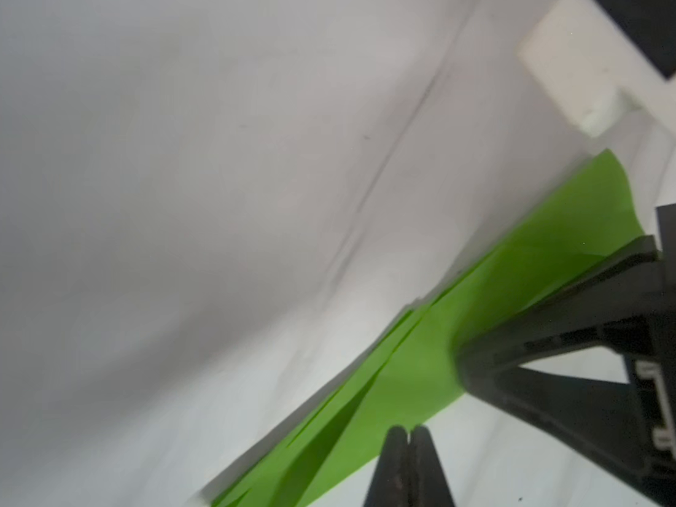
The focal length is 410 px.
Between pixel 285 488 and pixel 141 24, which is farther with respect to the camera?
pixel 285 488

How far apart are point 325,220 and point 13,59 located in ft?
0.289

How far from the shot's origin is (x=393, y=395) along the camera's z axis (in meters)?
0.153

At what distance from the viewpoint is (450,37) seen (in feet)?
0.464

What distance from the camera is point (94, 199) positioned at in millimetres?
124

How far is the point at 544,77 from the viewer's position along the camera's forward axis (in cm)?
8.9

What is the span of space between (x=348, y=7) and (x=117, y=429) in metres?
0.138

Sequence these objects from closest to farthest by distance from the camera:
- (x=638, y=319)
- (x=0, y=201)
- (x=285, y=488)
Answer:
(x=638, y=319)
(x=0, y=201)
(x=285, y=488)

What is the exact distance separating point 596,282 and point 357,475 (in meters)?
0.104

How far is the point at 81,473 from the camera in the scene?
0.437 ft

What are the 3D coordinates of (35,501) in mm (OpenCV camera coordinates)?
(-78, 61, 132)

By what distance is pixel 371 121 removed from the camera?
139mm

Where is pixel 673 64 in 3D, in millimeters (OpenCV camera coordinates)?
(69, -37, 72)

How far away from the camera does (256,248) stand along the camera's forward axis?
136mm

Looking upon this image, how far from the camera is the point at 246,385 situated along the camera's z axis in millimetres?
141

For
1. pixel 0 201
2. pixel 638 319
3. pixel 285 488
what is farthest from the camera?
pixel 285 488

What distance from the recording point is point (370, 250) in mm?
145

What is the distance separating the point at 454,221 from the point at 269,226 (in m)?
0.067

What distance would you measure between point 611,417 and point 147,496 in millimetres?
145

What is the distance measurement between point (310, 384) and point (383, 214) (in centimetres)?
5.9

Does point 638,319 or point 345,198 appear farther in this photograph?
point 345,198

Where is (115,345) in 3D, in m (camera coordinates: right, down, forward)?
(-0.061, 0.023, 0.131)
